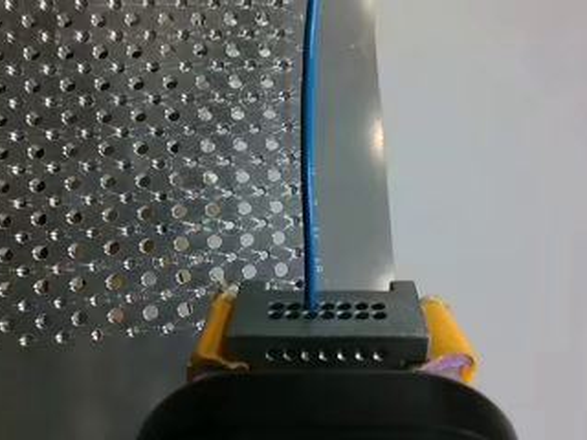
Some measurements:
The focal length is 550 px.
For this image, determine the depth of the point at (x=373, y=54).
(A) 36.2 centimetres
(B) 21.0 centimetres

(A)

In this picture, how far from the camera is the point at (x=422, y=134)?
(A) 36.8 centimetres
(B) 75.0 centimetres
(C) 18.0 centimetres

(A)

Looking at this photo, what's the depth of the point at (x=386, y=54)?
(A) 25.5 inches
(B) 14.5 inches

(B)

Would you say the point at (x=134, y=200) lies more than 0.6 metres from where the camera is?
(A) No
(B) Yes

(A)

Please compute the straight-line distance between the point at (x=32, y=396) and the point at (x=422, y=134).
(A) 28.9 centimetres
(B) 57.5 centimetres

(A)

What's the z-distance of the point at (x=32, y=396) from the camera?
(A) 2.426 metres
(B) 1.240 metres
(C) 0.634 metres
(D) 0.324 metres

(D)

